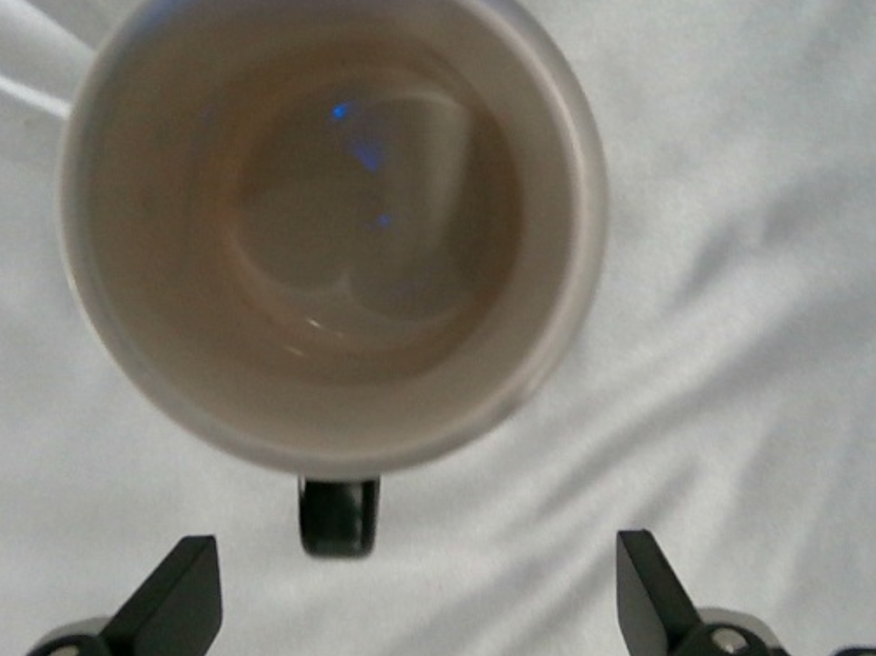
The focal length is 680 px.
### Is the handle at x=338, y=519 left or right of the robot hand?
Left

